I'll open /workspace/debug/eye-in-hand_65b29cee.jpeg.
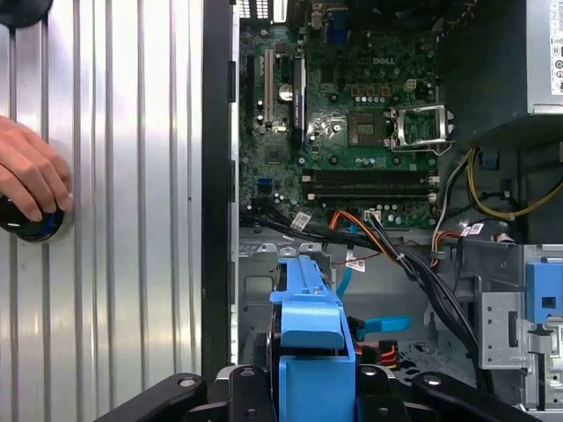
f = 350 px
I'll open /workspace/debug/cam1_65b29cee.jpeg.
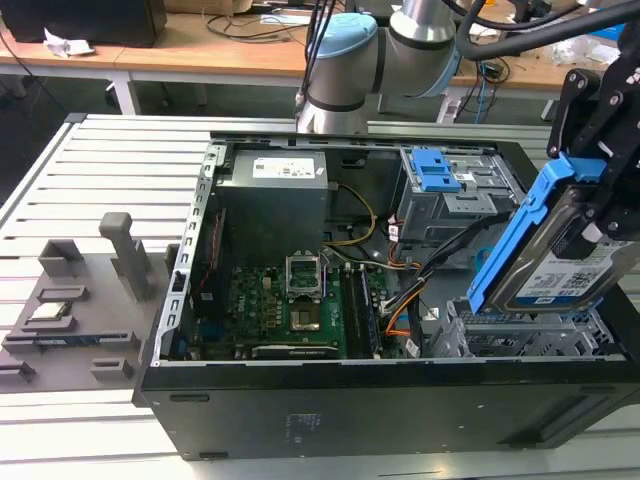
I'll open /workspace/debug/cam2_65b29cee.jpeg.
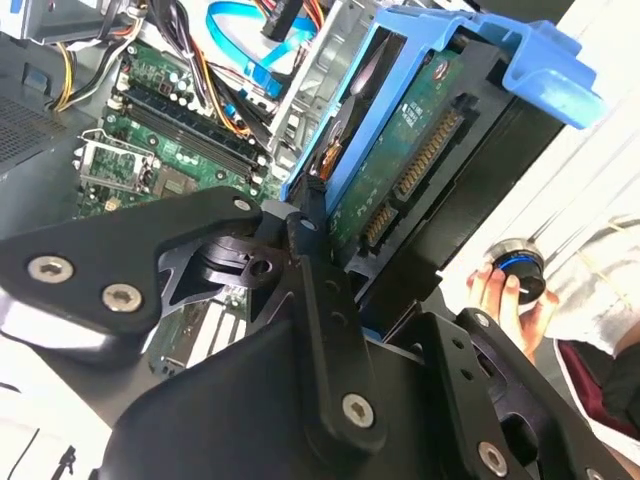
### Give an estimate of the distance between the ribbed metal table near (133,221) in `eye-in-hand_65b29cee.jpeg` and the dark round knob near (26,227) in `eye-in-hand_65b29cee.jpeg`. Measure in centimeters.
They're about 11.0 cm apart.

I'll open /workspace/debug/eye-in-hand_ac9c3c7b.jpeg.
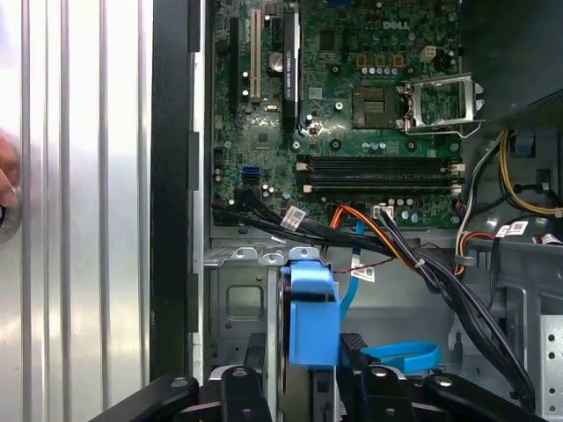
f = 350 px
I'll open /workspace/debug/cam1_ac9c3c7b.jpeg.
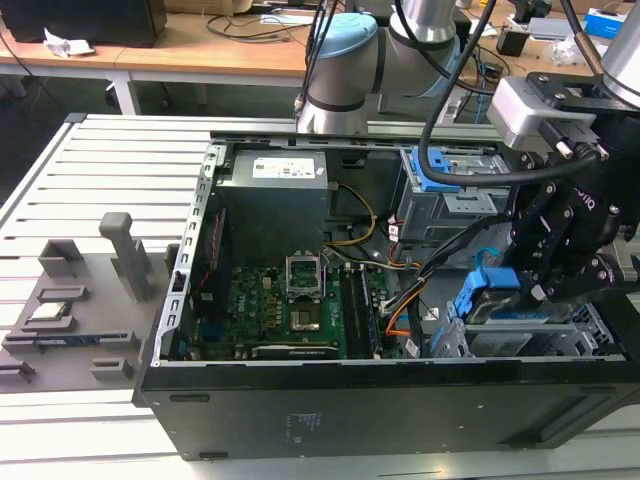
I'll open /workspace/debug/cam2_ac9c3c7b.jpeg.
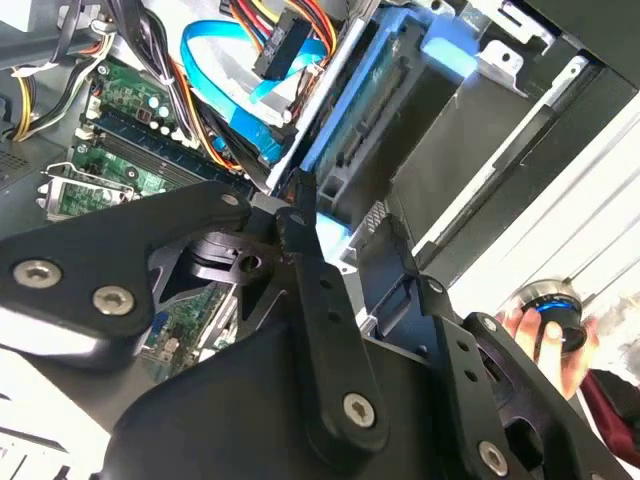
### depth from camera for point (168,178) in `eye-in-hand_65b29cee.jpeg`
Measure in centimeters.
Around 43.5 cm.

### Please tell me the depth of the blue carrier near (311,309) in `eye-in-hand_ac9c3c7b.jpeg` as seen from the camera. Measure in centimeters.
Looks like 14.8 cm.

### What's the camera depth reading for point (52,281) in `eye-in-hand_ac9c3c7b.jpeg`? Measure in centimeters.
Estimated at 35.5 cm.

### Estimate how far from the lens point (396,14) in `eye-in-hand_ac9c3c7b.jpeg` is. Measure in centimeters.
34.9 cm or so.

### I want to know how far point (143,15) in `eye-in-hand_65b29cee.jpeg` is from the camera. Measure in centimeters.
Close to 43.9 cm.

